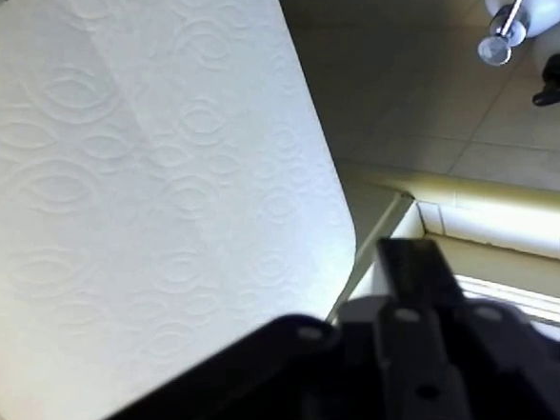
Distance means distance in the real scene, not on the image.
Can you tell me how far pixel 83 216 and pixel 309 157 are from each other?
164 mm

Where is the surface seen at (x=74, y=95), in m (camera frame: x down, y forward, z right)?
(-0.046, 0.278, -0.082)

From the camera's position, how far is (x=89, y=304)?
0.31 m

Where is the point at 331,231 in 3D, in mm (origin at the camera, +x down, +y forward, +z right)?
(14, 451, 34)

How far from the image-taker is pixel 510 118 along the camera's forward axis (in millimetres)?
666

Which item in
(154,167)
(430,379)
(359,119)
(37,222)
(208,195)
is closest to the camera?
(430,379)

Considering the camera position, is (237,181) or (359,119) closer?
(237,181)

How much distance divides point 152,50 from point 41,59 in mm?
54

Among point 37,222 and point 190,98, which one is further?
point 190,98

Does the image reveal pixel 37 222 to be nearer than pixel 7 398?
Yes

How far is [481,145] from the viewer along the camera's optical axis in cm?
65.5

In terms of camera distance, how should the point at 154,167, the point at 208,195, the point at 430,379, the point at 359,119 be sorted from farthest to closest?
the point at 359,119 → the point at 208,195 → the point at 154,167 → the point at 430,379

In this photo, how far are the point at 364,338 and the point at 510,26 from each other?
527mm

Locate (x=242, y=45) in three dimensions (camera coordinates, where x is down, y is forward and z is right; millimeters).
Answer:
(-83, 351, -19)

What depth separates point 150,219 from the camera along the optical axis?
320 millimetres

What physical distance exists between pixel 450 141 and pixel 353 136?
0.10m

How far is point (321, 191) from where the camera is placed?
0.43m

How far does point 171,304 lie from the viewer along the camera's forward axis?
1.117 feet

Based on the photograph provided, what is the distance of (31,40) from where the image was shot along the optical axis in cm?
26.1

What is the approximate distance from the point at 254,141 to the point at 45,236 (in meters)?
0.13

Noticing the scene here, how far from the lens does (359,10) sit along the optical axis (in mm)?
869

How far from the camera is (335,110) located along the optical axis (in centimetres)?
77.6

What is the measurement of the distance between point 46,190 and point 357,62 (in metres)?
0.61
